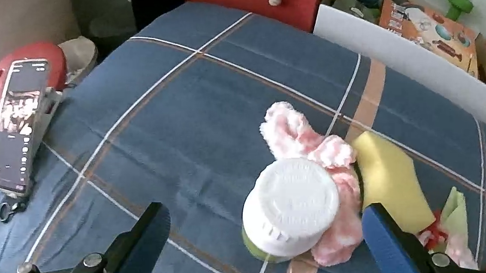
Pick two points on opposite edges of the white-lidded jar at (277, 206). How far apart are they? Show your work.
Physical size ≈ 4.7 cm
Opposite edges: (250, 191), (324, 231)
Apparent size = √((324 − 250)² + (231 − 191)²) = 84 px
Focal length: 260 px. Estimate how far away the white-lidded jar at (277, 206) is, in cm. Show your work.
Distance from the camera = focal length × physical size ÷ apparent size = 260 × 4.7 ÷ 84 = 14.5 cm
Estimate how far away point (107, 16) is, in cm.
51.0
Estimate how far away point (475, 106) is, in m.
0.371
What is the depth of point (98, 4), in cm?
49.2
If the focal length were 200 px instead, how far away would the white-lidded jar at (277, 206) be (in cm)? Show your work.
Distance from the camera = focal length × physical size ÷ apparent size = 200 × 4.7 ÷ 84 = 11.2 cm
